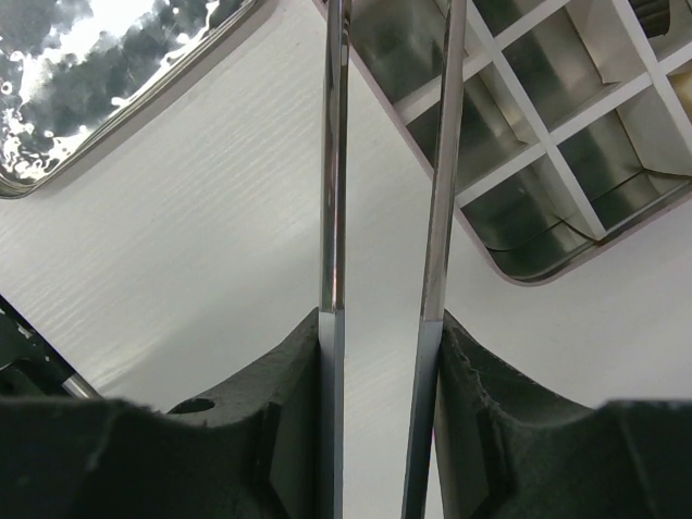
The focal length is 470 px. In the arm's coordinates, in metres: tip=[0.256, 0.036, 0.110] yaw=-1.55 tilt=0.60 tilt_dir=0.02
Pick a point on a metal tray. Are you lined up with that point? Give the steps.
Metal tray: pixel (56, 71)
Spot straight below the gripper: (382, 239)
Offset right in the image ≈ -0.156 m
Offset up in the image ≈ 0.083 m
Image right, in the arm's axes = (cos(yaw), sin(yaw)) = (cos(-1.55), sin(-1.55)) = (0.021, -1.000)
Image up, in the arm's axes = (-sin(yaw), cos(yaw)) = (1.000, 0.021)
Move = offset right × image right + offset up × image up = -0.156 × (0.021, -1.000) + 0.083 × (1.000, 0.021) = (0.080, 0.158) m
Goal = tip + move = (0.256, 0.036) + (0.080, 0.158) = (0.336, 0.194) m
Distance to move = √(0.080² + 0.158²) = 0.177 m
Lined up (within 0.02 m)? 0.177 ≥ 0.02, so no
